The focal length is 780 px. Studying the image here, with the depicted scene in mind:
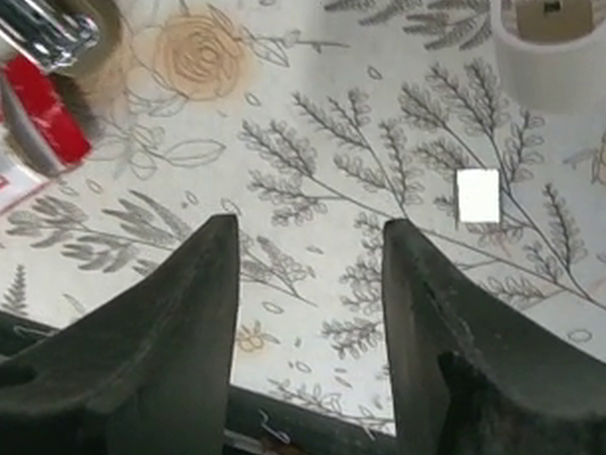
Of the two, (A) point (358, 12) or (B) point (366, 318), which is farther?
(B) point (366, 318)

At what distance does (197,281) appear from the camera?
10.9 cm

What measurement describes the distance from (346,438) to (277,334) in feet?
0.15

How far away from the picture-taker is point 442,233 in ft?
0.75

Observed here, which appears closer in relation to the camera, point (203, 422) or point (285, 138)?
point (203, 422)

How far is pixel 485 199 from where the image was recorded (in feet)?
0.72

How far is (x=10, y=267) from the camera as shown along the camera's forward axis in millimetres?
281

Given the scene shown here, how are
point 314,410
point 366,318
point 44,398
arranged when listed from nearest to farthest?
point 44,398 → point 366,318 → point 314,410

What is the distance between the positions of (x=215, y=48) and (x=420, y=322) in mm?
143

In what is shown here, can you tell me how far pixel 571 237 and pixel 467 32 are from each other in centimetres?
6.5

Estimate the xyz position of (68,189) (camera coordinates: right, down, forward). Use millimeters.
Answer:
(-78, -13, 259)

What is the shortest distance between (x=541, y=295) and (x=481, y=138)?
0.05 meters

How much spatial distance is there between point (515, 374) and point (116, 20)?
0.18 m

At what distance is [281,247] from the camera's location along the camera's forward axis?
24.6 cm

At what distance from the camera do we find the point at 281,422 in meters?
0.28

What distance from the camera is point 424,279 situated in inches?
4.29

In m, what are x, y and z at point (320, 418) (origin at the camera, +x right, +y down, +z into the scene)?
(0.006, 0.065, 0.277)

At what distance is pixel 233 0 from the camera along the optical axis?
21.4 centimetres

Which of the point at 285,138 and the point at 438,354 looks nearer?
the point at 438,354

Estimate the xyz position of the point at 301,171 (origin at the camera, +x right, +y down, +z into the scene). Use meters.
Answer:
(-0.001, -0.017, 0.233)

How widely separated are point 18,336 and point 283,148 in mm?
141

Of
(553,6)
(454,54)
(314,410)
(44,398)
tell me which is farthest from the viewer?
(314,410)

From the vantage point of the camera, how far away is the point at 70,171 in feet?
0.79
